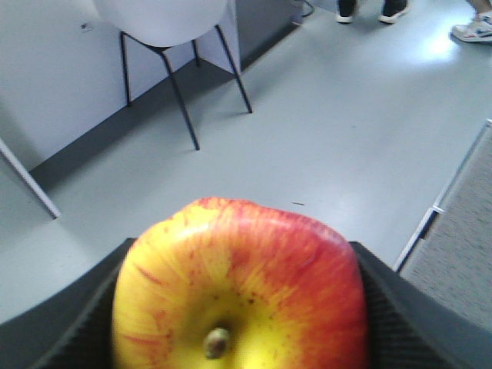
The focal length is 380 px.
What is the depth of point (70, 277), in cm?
138.2
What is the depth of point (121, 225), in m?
1.542
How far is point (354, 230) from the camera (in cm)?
148.1
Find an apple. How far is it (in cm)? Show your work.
Pixel: (234, 284)
Opposite edges: (117, 283), (361, 283)
Apparent size = 361 - 117 = 244 px
Actual size ~ 5.8 cm
Depth = focal length * actual size / apparent size = 380 * 5.8 / 244 = 9.0 cm
